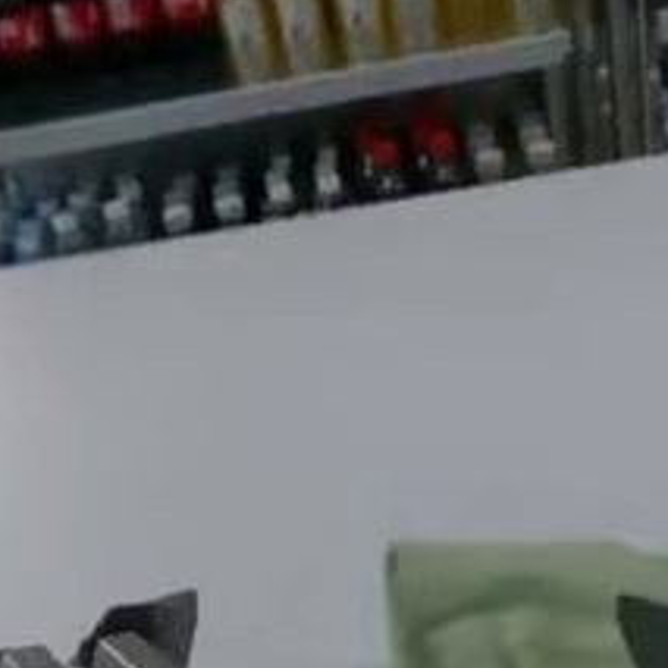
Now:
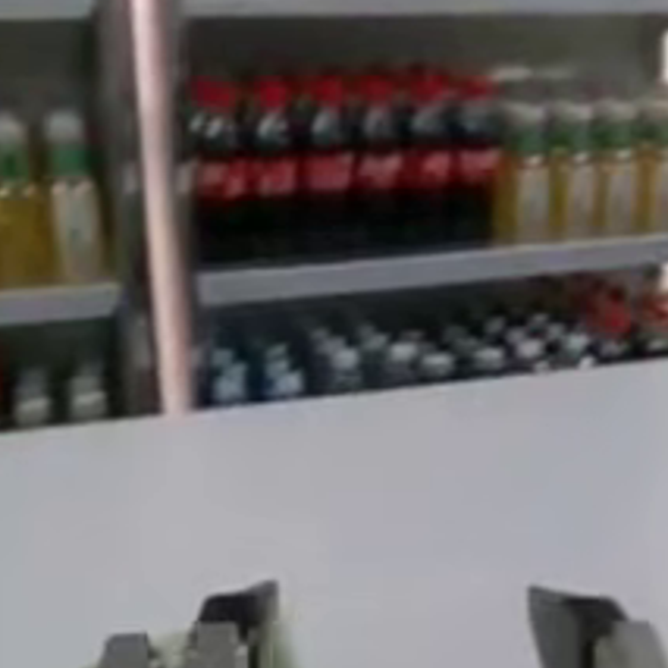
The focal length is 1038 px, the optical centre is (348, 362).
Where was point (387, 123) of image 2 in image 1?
out of view
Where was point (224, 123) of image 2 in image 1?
out of view
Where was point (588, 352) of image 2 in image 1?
out of view
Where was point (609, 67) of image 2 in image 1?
out of view
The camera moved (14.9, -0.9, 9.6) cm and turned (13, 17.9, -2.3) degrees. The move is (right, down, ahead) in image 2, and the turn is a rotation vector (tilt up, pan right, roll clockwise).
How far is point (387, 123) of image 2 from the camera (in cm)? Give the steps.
Same point in image 1: out of view, so can't triangulate
Depth by eye: about 135.1 cm
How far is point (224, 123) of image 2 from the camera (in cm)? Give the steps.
Same point in image 1: out of view, so can't triangulate
Depth by eye: about 128.3 cm
